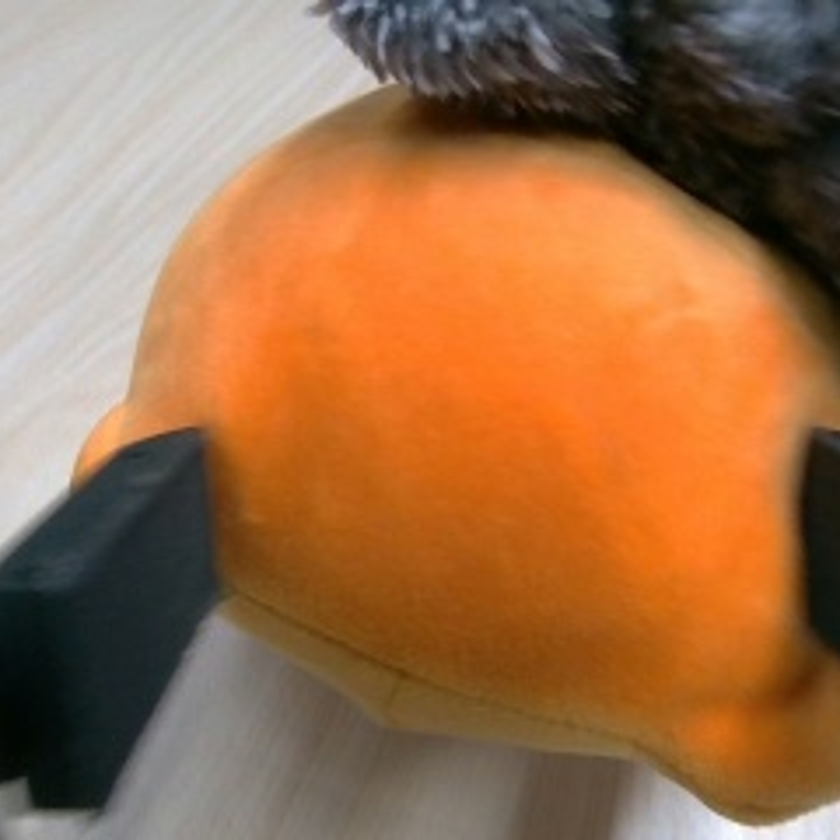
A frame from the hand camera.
**Can the hand, opened 2 inches, get around the orange plush?
A. No
B. Yes**
A

**what depth is the orange plush at
A. 3.1 inches
B. 5.8 inches
C. 1.6 inches
D. 0.9 inches**
A

